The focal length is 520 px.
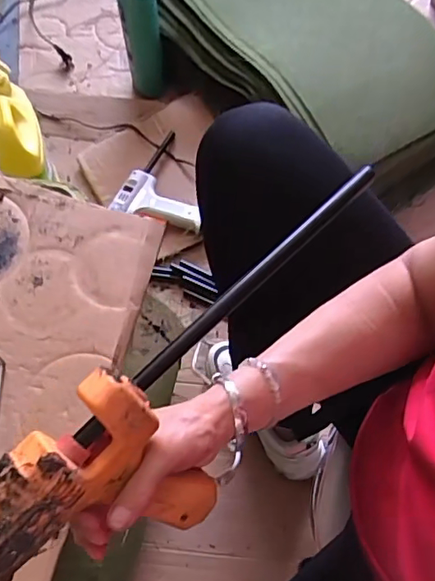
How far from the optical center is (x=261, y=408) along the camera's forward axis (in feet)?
1.228

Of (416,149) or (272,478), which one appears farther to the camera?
(416,149)

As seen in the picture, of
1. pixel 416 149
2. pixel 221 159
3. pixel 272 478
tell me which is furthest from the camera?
pixel 416 149

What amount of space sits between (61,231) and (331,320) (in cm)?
32.4

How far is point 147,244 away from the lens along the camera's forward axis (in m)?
0.587

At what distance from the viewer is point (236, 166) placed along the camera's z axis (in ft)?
1.862

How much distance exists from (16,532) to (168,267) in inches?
28.15

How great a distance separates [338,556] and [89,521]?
0.287m

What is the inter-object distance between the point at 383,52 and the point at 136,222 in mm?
645

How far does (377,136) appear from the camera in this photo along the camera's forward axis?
93.8 centimetres

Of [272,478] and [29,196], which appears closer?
[29,196]

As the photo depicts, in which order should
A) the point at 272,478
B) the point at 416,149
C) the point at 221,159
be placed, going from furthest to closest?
the point at 416,149, the point at 272,478, the point at 221,159

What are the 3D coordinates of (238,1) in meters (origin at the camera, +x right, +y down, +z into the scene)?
(0.036, -0.455, 1.051)

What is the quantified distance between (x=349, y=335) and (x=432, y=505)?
0.470 feet

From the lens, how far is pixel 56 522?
0.911ft

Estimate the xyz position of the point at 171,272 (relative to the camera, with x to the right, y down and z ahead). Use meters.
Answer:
(-0.082, -0.017, 0.955)

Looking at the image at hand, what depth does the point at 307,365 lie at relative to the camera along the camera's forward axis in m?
0.391

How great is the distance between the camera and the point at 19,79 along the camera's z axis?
3.883ft

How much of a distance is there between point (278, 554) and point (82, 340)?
460mm

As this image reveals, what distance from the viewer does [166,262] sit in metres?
0.966

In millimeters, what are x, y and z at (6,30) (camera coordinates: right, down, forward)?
(-425, -486, 1239)

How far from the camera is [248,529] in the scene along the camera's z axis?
2.428 feet
